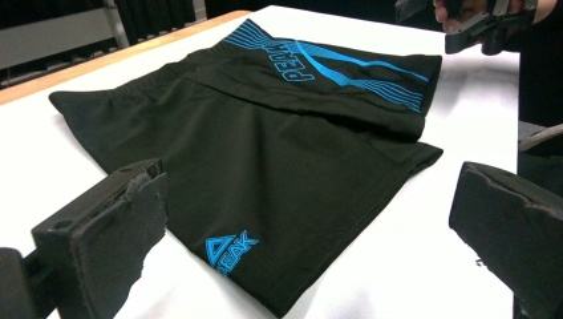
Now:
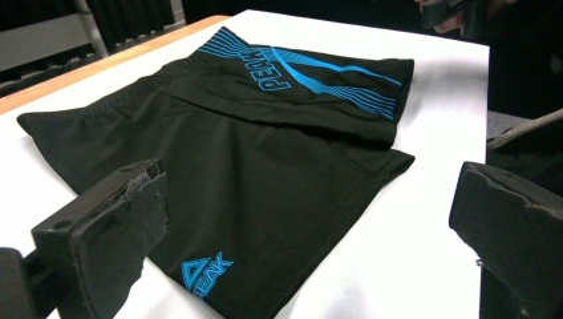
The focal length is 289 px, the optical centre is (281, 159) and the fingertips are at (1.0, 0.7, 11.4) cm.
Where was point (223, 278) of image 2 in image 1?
[248, 255]
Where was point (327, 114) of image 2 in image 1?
[353, 104]
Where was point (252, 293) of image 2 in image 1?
[278, 271]
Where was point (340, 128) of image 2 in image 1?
[366, 118]
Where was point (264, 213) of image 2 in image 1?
[289, 196]
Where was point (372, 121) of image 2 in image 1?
[399, 113]
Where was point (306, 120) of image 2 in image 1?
[331, 108]
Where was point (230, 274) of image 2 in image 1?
[255, 252]
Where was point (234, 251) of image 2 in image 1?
[258, 231]
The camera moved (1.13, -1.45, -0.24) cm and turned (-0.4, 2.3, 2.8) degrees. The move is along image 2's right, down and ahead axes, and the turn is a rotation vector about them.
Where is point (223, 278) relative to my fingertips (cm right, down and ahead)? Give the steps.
Same point in image 1: (248, 255)
Lens distortion: small
With the camera's turn undone = (248, 255) rotated by (0.4, -2.3, -2.8) degrees = (241, 255)
Parallax in y = 255 - 278 = -23 px
Pixels from centre = 255 - 159 = 96 px
Depth = (focal length * move down - pixels from centre * move ahead) / parallax = (289 * (-1.45) - 96 * (-0.24)) / (-23) = (-419.05 - (-23.04)) / (-23) = -396.01 / (-23) = 17.2 cm
Right of the camera = (x - centre x) * depth / focal length = (223 - 281) * 17.2 / 289 = -3.5 cm
Down from the camera = (y - centre y) * depth / focal length = (278 - 159) * 17.2 / 289 = 7.1 cm
From the fingertips = (right, down, depth) - fingertips = (-3.5, 7.1, 17.2) - (1.0, 0.7, 11.4) = (-4.5, 6.4, 5.8) cm
Between the fingers? no
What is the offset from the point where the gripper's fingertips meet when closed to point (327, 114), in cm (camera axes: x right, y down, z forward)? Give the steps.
Same point in image 1: (353, 104)
Lens distortion: small
With the camera's turn undone = (353, 104) rotated by (0.4, -2.3, -2.8) degrees = (338, 99)
Parallax in y = 99 - 114 = -15 px
Pixels from centre = 99 - 159 = -60 px
Depth = (focal length * move down - pixels from centre * move ahead) / parallax = (289 * (-1.45) - (-60) * (-0.24)) / (-15) = (-419.05 - 14.4) / (-15) = -433.45 / (-15) = 28.9 cm
Right of the camera = (x - centre x) * depth / focal length = (327 - 281) * 28.9 / 289 = 4.6 cm
Down from the camera = (y - centre y) * depth / focal length = (114 - 159) * 28.9 / 289 = -4.5 cm
From the fingertips = (right, down, depth) - fingertips = (4.6, -4.5, 28.9) - (1.0, 0.7, 11.4) = (3.6, -5.2, 17.5) cm
Between the fingers? no
